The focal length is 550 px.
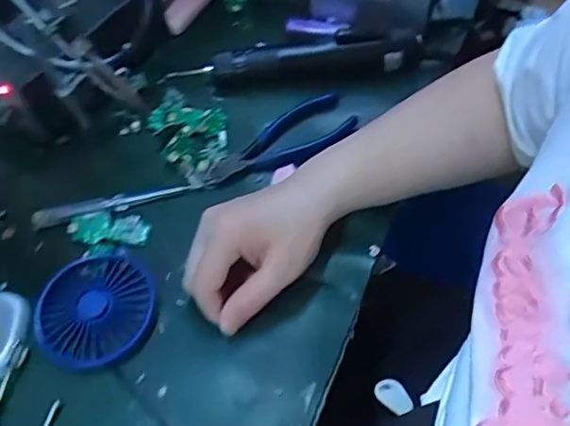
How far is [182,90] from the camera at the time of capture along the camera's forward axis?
20.88 inches

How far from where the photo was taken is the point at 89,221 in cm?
44.4

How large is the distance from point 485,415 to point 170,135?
0.35 meters

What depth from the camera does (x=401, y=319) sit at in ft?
1.72

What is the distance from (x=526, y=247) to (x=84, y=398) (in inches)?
11.78

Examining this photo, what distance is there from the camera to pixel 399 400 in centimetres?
43.6

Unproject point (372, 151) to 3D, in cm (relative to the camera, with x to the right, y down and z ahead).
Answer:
(6.7, -4.8, 42.3)

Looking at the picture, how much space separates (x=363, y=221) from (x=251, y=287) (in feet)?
0.39

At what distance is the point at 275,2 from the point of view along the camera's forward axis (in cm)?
61.8

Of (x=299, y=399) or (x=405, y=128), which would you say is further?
(x=405, y=128)

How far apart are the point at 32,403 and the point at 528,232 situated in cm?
33.5

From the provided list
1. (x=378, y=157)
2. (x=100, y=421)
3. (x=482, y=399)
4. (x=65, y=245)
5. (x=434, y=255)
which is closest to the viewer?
(x=482, y=399)

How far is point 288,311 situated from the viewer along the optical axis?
413 mm

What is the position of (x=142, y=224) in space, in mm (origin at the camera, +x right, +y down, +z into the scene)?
(-118, 10, 453)

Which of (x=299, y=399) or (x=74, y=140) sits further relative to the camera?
(x=74, y=140)

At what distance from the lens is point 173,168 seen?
48.2 cm

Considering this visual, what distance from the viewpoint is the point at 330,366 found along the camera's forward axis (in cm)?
38.8

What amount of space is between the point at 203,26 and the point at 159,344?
0.36 metres

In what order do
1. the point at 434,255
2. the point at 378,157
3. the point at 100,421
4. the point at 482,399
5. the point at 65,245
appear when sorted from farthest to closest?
1. the point at 434,255
2. the point at 65,245
3. the point at 378,157
4. the point at 100,421
5. the point at 482,399

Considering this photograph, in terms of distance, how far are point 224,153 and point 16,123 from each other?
7.11 inches

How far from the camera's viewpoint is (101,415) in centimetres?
37.3

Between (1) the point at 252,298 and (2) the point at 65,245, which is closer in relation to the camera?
(1) the point at 252,298

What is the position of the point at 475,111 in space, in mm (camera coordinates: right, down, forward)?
(151, -81, 436)
